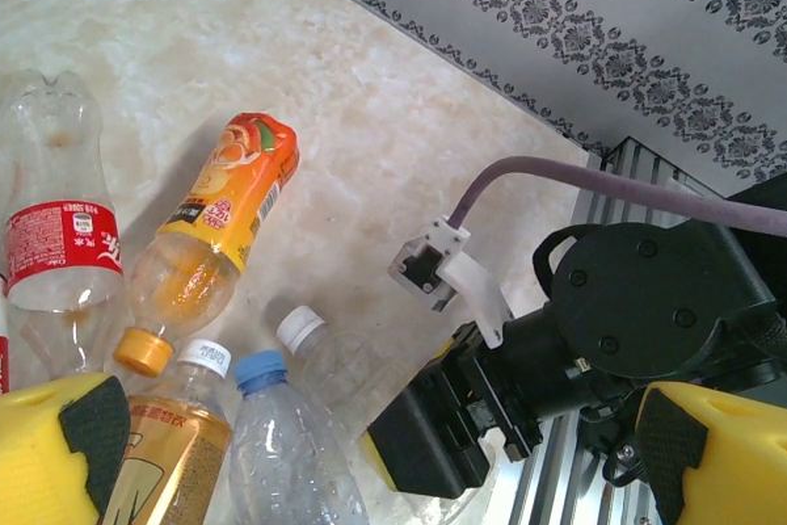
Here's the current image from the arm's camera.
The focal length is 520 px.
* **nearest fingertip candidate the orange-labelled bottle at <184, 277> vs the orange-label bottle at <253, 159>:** orange-labelled bottle
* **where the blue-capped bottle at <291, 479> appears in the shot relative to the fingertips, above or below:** below
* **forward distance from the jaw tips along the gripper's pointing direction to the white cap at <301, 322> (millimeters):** 215
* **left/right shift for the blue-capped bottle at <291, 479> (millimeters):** 52 left
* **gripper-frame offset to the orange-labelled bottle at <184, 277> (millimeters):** 123 left, 103 down and 200 forward
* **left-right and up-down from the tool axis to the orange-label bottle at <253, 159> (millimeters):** 93 left and 56 down
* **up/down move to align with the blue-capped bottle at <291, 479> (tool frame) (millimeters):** 196 down
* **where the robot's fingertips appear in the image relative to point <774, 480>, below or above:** above
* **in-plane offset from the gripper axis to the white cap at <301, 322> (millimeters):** 55 left and 148 down
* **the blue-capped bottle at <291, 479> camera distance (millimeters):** 297
